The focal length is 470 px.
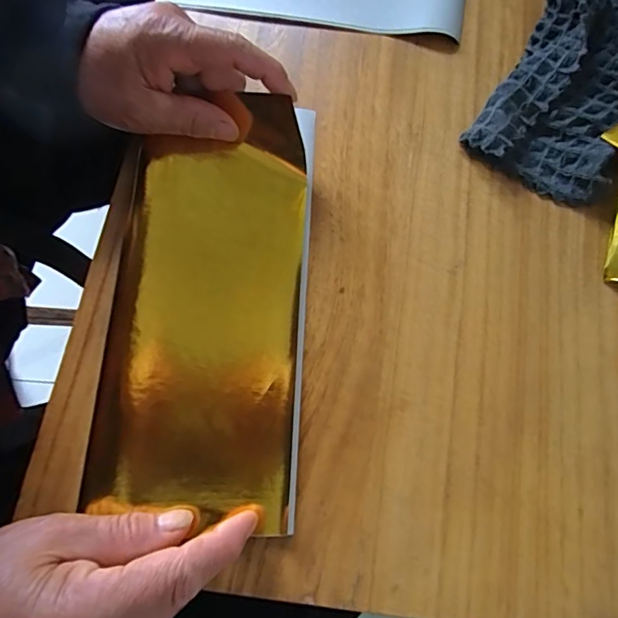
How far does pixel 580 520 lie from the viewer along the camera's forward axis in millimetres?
231

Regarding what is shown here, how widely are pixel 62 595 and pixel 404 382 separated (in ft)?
0.550

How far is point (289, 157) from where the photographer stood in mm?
288

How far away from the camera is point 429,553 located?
0.787 feet

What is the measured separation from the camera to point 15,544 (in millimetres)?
219

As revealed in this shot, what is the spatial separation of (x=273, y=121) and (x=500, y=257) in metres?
0.158

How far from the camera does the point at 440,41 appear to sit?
11.90 inches

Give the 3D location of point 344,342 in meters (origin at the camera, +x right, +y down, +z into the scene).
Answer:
(0.023, 0.019, 0.272)

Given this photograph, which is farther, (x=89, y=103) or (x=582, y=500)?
(x=89, y=103)

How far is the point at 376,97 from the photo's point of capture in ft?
1.002

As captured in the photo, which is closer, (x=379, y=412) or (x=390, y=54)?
(x=379, y=412)

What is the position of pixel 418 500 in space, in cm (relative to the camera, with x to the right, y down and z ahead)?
(6.0, 9.9, 24.6)

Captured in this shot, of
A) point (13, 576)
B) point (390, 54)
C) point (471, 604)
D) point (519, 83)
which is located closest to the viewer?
point (13, 576)

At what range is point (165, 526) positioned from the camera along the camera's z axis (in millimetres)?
239

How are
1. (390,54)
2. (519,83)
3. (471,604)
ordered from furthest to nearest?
(390,54) → (519,83) → (471,604)

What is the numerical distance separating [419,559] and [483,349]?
0.372 ft

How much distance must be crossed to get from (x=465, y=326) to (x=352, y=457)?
0.096 meters

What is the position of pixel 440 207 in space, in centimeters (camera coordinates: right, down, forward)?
(8.4, -6.4, 28.1)

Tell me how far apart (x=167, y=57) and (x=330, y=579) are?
0.279m

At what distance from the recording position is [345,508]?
0.827 feet

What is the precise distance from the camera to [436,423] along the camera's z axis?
0.253m
